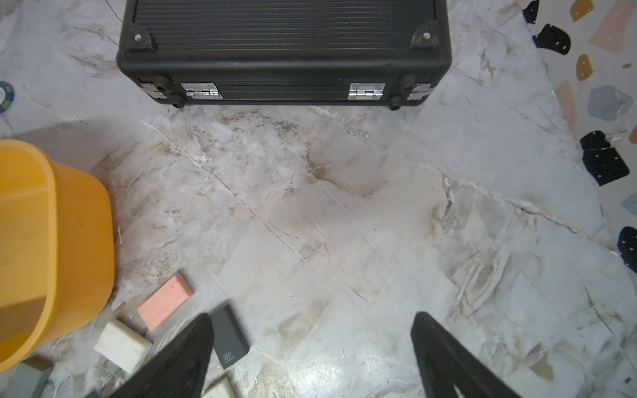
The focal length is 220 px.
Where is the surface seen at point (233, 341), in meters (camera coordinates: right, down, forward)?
(-0.072, 0.121, 0.202)

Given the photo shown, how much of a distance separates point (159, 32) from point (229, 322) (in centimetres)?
24.9

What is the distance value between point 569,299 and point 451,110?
203 mm

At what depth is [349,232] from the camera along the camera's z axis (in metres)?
0.23

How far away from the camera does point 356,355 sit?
0.21 m

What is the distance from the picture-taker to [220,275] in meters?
0.22

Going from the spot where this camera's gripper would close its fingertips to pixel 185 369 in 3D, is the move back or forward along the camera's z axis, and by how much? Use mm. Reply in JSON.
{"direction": "back", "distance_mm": 19}

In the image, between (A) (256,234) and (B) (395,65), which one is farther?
(A) (256,234)

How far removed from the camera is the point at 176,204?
236mm

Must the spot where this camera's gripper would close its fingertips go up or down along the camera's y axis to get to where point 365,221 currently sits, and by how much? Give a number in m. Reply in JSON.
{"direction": "up", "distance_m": 0.029}

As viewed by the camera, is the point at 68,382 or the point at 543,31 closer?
the point at 68,382

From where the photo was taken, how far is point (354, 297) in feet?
0.71

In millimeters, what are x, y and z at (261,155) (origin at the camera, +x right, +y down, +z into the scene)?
(-56, -42, 242)

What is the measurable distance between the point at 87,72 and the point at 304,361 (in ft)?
1.26

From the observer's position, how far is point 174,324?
21.6 cm

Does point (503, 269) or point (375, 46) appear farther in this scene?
point (503, 269)

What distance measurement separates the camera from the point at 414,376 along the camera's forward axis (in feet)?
0.67

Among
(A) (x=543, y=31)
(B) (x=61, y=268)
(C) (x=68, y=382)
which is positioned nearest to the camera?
(B) (x=61, y=268)

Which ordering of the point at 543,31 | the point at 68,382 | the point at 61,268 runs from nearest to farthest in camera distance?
the point at 61,268
the point at 68,382
the point at 543,31

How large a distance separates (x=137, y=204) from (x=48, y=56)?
0.703 feet

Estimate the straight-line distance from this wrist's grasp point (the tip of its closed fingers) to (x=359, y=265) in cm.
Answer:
13.4

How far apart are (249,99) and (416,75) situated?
0.529ft

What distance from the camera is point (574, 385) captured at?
0.20 metres

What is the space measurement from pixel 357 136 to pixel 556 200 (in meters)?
0.21

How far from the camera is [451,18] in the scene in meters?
0.26

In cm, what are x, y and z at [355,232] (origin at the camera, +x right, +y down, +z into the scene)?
(4.2, 3.2, 22.6)

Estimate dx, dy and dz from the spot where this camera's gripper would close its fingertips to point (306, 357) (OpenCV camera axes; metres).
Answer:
(-0.008, 0.088, 0.113)
